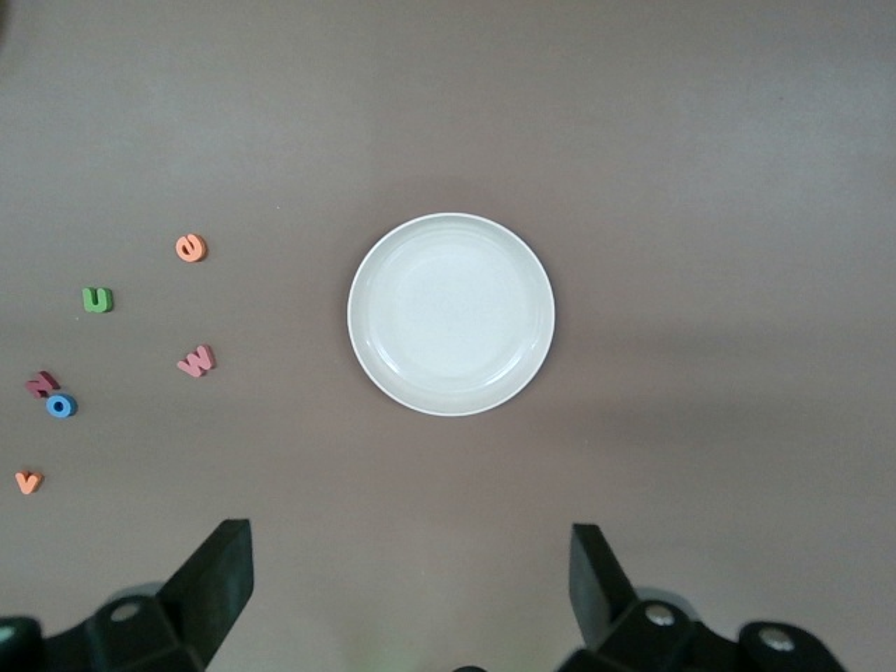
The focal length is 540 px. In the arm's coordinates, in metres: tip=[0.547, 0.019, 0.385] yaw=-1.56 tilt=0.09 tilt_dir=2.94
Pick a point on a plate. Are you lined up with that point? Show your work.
Plate: pixel (450, 297)
Where the gripper would land: (443, 320)
Error right in the picture ≈ 0.006 m
Error up in the picture ≈ 0.023 m
Picture right, in the arm's axes = (cos(yaw), sin(yaw)) = (cos(-1.56), sin(-1.56)) = (0.011, -1.000)
Picture up, in the arm's axes = (-sin(yaw), cos(yaw)) = (1.000, 0.011)
Move = error right × picture right + error up × picture up = 0.006 × (0.011, -1.000) + 0.023 × (1.000, 0.011) = (0.023, -0.006) m
New position = tip + move = (0.547, 0.019) + (0.023, -0.006) = (0.570, 0.013) m
Length of the move = √(0.023² + (-0.006)²) = 0.024 m
Lined up (within 0.02 m)? 0.024 ≥ 0.02, so no
